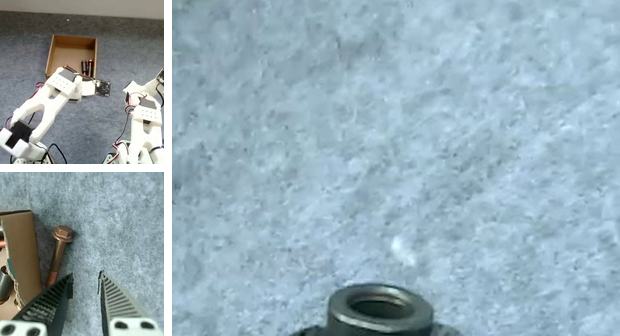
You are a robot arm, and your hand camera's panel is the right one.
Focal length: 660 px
Where along the depth axis is the spot at pixel column 325, row 121, counting from the camera? (Unit: cm)
Answer: 19.4 cm
How far is the spot at pixel column 221, row 56 from me, looking through this camera? (Unit: cm)
Answer: 21.1 cm
How far away from the viewer does the spot at pixel column 293, row 118 sit? (Unit: cm)
Answer: 19.8 cm
Roughly how far is the spot at pixel column 293, row 118 from the spot at pixel column 603, row 309 in the actual scene? (Unit: cm)
Answer: 10.2 cm
How much distance lies between the spot at pixel column 463, row 292 and the spot at pixel column 325, row 121, point to point? (Unit: cm)
Answer: 6.4 cm
